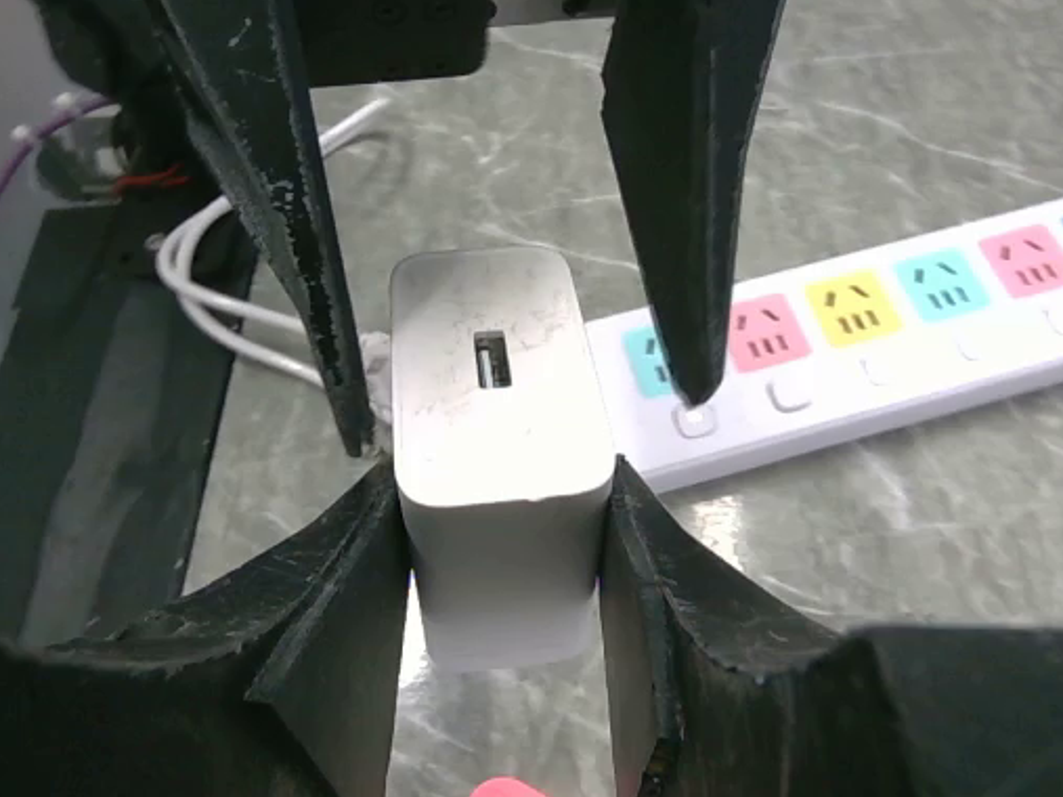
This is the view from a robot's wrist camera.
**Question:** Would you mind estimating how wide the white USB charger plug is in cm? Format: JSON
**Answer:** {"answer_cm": 3.1}

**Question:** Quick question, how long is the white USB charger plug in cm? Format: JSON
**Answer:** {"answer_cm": 7.7}

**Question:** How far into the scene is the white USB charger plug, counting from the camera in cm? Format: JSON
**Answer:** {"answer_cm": 12.0}

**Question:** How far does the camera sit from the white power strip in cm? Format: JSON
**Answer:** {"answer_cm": 35.9}

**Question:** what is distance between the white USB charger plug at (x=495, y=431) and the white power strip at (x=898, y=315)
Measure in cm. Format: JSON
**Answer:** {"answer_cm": 29.1}

